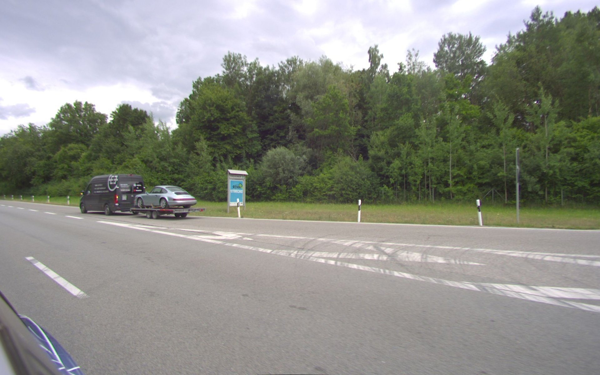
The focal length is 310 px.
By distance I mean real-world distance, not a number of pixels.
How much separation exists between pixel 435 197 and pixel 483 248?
2414 centimetres

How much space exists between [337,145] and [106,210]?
30015mm

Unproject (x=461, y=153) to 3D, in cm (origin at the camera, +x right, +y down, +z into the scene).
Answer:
(1511, -290, 2843)

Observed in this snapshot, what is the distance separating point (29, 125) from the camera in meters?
72.9

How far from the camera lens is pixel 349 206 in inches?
1124

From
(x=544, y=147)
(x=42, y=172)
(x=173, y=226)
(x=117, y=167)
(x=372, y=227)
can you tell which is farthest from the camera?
(x=42, y=172)

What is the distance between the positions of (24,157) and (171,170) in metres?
49.3

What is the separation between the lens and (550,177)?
2372 centimetres

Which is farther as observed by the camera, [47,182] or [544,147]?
[47,182]

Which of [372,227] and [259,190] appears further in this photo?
[259,190]

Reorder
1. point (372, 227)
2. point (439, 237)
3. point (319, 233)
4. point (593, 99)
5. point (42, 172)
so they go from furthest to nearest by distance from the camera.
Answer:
point (42, 172) > point (593, 99) > point (372, 227) > point (319, 233) > point (439, 237)

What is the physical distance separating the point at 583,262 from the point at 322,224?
8743 mm

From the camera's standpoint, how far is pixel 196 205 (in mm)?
15799

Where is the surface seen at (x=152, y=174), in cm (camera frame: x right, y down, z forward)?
(-2038, -169, 4451)

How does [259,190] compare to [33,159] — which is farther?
[33,159]

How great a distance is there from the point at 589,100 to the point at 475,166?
12263 millimetres

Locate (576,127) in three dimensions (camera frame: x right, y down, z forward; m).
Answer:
(23.80, -4.90, 26.43)

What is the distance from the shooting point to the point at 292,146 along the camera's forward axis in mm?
49833

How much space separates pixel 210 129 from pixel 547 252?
145 feet

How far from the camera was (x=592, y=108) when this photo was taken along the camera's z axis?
3037 cm

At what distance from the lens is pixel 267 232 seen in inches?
439

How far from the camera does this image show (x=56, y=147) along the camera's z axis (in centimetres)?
6662

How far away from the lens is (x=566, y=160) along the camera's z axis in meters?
24.7
